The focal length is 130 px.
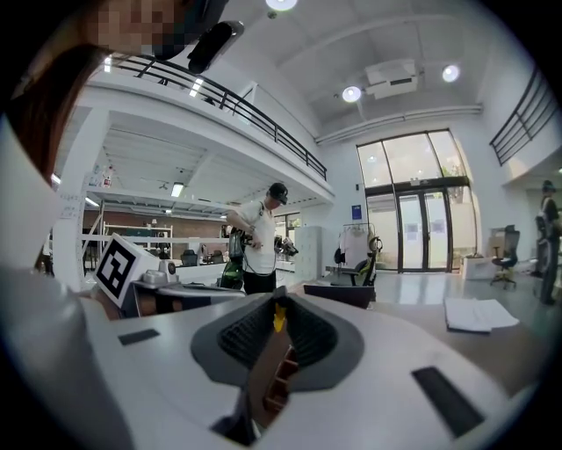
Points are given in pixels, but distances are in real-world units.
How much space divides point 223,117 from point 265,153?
0.824m

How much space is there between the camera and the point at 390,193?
3.284m

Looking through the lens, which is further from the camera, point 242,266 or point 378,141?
point 378,141

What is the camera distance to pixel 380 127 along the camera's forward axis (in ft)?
10.411

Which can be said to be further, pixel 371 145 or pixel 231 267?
pixel 371 145

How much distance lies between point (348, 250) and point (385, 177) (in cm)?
254.5

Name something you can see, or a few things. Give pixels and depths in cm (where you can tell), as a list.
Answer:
- box (338, 294): 50.8 cm
- knife (278, 319)

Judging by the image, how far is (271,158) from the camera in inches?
81.33

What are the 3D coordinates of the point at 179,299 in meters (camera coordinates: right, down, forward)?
(-0.117, 0.084, 0.117)

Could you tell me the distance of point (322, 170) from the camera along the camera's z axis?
4134 mm

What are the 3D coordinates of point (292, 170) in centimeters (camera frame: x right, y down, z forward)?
(19.6, -104.8, 245.7)

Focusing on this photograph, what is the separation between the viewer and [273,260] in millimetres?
1096

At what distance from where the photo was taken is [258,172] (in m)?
2.688

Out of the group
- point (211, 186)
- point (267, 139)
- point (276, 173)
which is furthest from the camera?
point (211, 186)

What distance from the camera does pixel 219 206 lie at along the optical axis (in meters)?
1.477

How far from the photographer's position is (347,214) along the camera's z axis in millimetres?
3850

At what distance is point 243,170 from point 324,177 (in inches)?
112.03

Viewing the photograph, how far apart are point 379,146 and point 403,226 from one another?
8.849 ft
